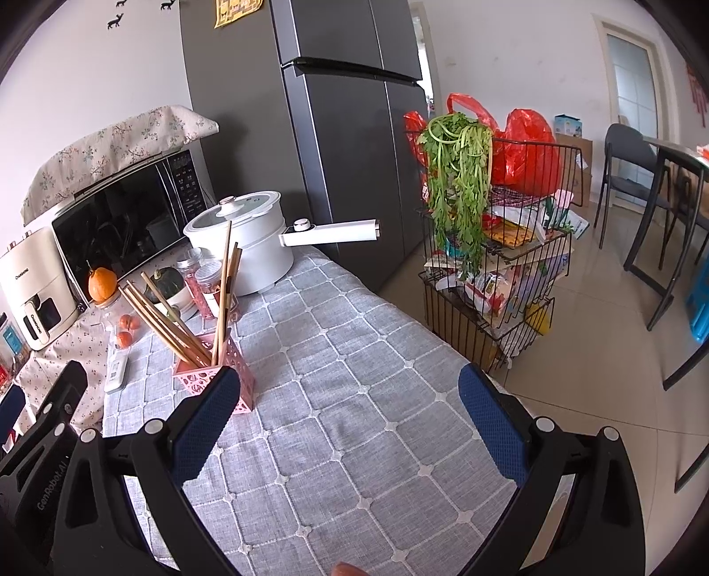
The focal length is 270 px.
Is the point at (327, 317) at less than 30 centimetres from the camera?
no
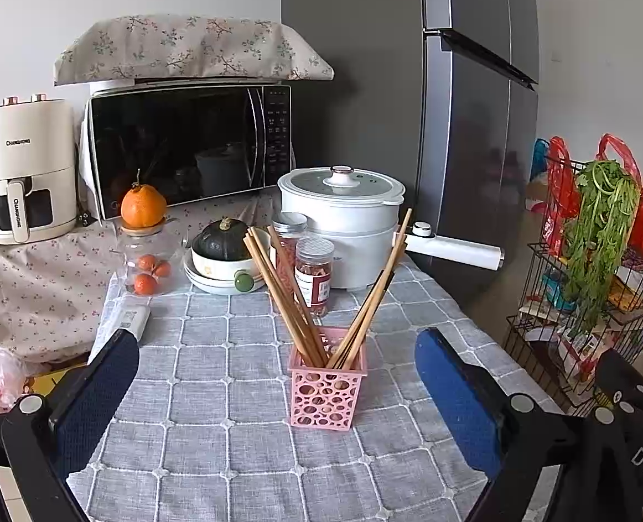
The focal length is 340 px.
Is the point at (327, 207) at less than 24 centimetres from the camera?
no
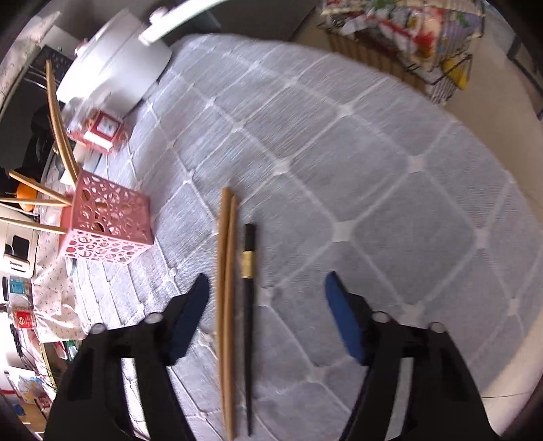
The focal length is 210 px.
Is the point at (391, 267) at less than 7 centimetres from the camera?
no
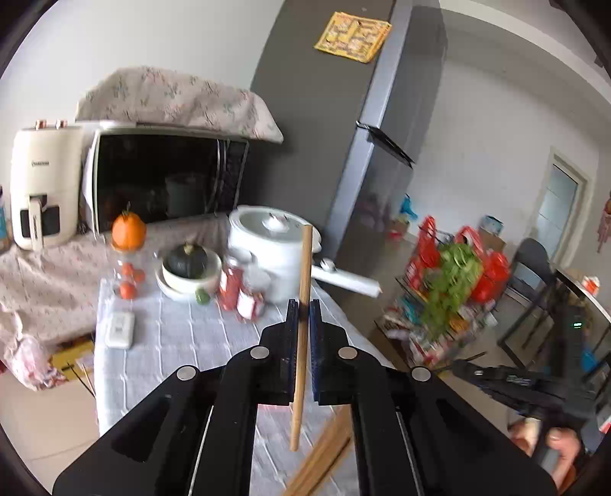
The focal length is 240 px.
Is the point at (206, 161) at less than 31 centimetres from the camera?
no
